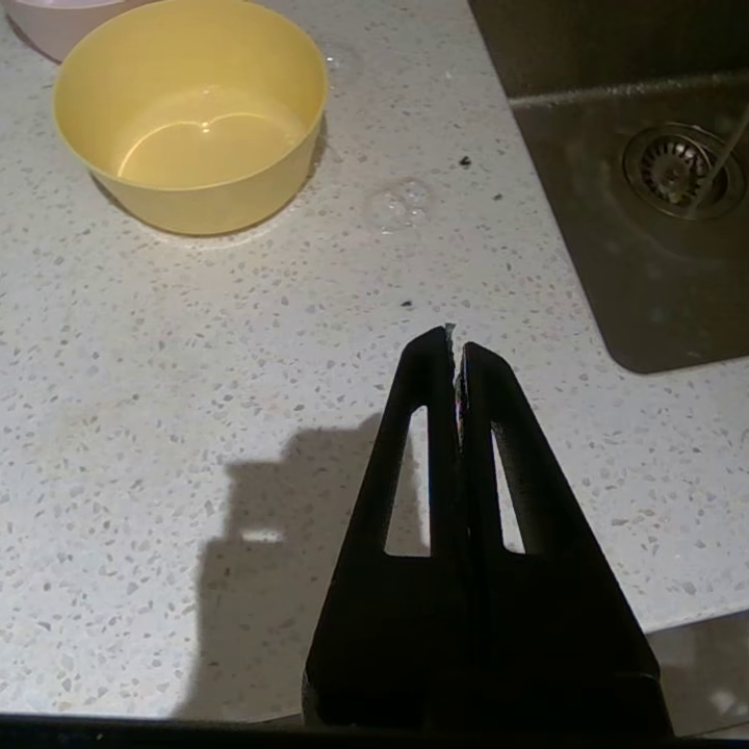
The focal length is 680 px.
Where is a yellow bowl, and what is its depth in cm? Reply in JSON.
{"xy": [189, 89], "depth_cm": 36.6}
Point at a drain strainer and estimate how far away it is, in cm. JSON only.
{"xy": [670, 154], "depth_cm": 65.6}
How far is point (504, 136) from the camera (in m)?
0.362
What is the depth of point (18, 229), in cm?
32.3
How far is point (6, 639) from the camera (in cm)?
24.3
